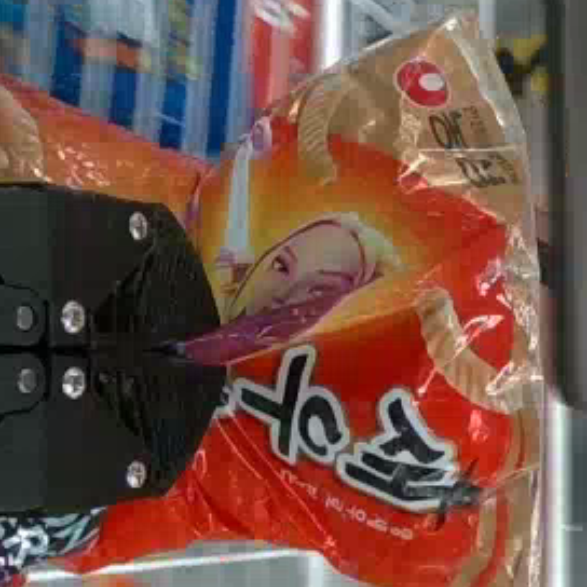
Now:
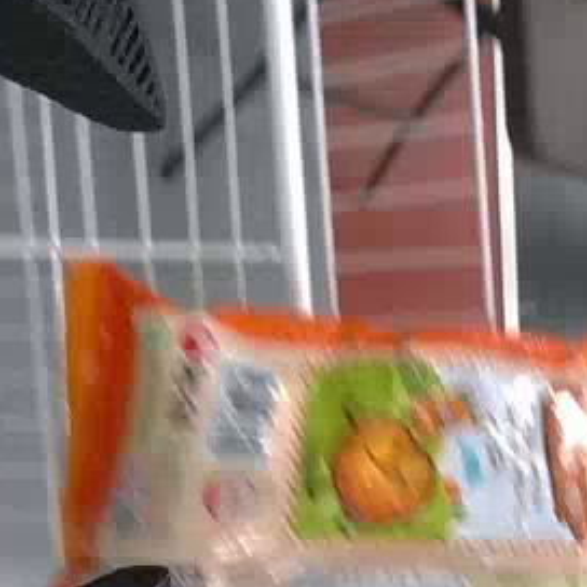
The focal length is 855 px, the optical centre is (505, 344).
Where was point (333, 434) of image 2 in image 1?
out of view
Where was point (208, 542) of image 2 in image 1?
out of view
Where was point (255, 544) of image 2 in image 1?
out of view
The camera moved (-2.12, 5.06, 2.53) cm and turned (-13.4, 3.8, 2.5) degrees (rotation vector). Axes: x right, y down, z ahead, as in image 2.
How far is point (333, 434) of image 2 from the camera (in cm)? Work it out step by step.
Same point in image 1: out of view, so can't triangulate
Estimated depth: about 26.5 cm
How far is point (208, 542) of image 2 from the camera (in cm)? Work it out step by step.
Same point in image 1: out of view, so can't triangulate
Estimated depth: about 24.2 cm
